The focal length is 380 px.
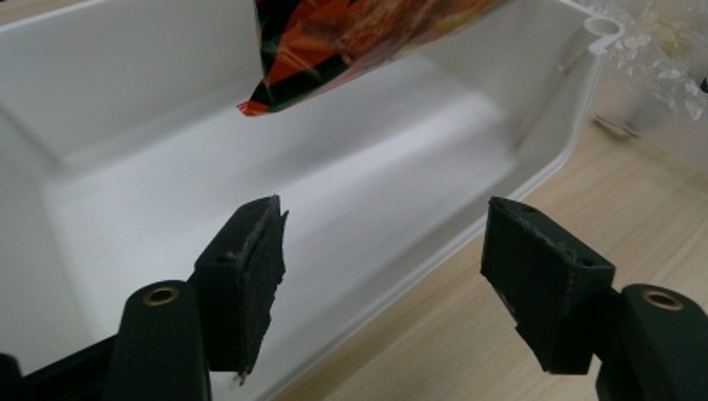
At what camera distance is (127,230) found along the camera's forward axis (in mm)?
214

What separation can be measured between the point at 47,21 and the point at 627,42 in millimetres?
329

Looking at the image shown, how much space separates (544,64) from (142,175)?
0.26 metres

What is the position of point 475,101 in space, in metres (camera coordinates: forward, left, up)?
(0.277, -0.089, 0.073)

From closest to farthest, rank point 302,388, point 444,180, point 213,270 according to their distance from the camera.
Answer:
point 213,270 → point 302,388 → point 444,180

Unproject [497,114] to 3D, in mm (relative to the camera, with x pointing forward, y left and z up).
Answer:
(268, -102, 61)

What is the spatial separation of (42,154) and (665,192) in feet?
1.27

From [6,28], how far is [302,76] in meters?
0.17

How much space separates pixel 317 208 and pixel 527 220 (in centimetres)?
15.2

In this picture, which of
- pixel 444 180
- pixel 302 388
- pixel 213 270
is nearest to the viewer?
pixel 213 270

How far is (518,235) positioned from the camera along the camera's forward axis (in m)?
0.08

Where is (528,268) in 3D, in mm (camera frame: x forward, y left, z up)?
(81, -38, -15)

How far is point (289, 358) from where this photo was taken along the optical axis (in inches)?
6.69

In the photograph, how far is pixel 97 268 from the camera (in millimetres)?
200

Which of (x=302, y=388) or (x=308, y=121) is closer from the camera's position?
(x=302, y=388)

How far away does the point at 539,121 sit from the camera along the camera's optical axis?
22.4 cm

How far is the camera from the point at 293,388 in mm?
170

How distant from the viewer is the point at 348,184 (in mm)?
233

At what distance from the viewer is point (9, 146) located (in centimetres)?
21.4

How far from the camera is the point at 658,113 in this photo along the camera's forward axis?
0.23 meters

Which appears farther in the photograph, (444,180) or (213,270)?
(444,180)

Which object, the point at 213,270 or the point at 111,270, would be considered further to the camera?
the point at 111,270

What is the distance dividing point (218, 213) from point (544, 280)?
0.614 feet
